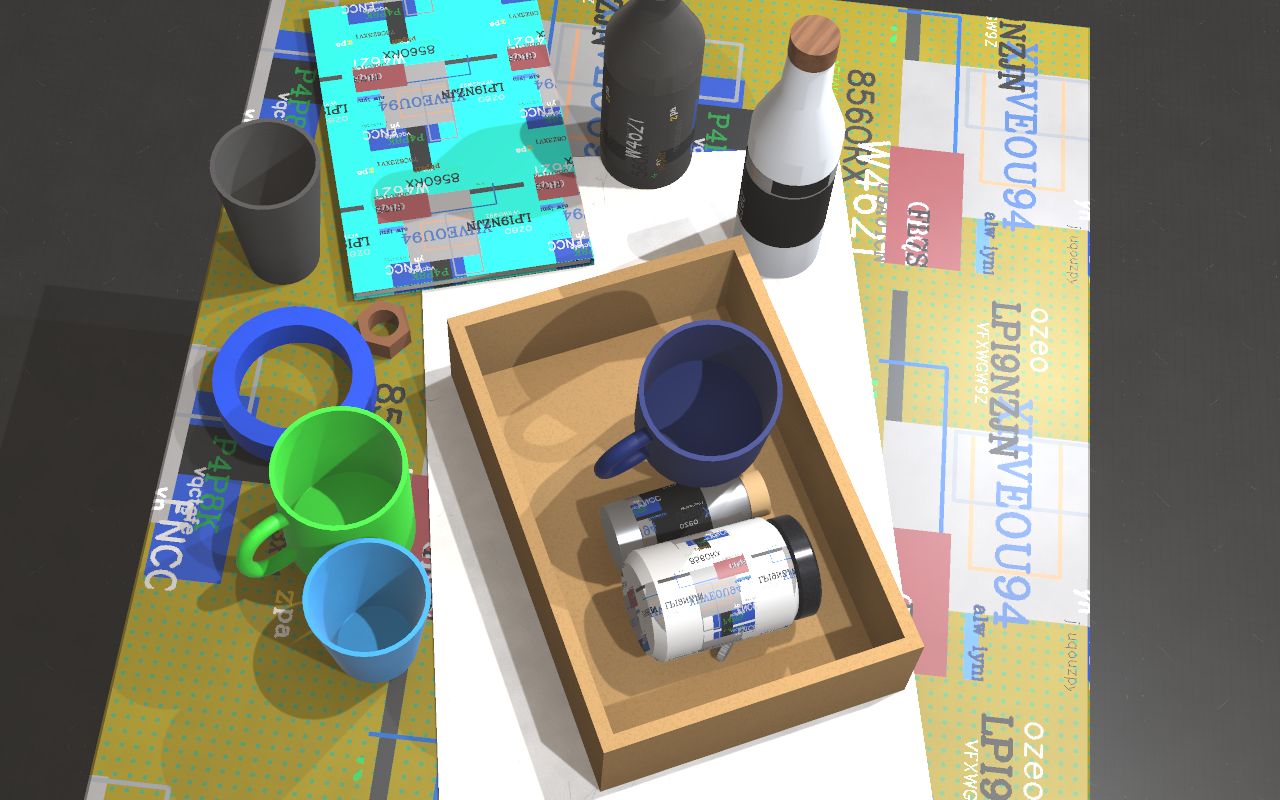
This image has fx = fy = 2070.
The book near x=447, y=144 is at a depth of 1.44 m.
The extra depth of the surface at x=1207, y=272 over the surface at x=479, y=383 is 0.90 m.
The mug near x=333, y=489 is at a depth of 1.33 m.
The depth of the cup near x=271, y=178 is 1.37 m.
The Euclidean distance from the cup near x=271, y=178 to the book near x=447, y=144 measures 0.13 m.
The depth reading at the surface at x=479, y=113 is 1.46 m.
